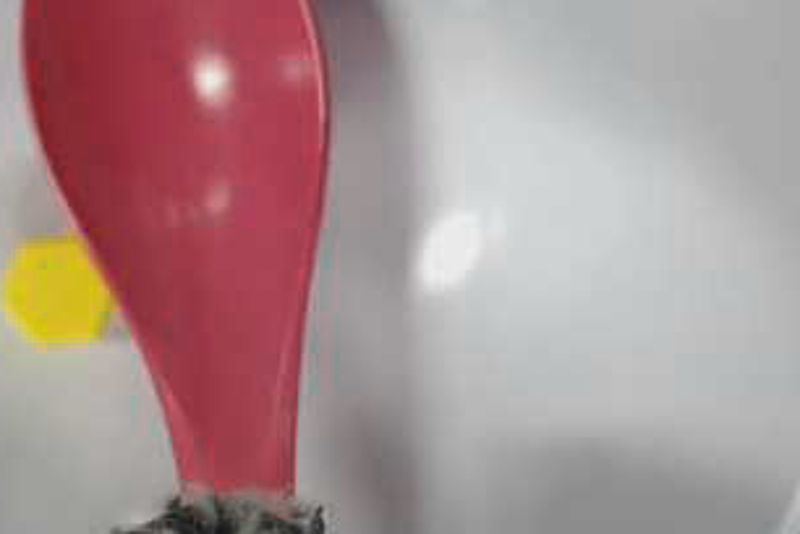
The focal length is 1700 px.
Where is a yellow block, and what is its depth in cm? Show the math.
Pixel: (53, 291)
Edge pixels: (29, 242), (79, 343)
Size in pixels = sqrt((79 - 29)^2 + (343 - 242)^2) = 113 px
True size: about 1.4 cm
Depth = focal length * true size / size in pixels = 1700 * 1.4 / 113 = 21.1 cm
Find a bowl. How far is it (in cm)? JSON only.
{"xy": [649, 333], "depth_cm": 19.3}
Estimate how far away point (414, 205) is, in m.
0.214
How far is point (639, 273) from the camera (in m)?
0.195
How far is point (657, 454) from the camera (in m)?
0.189
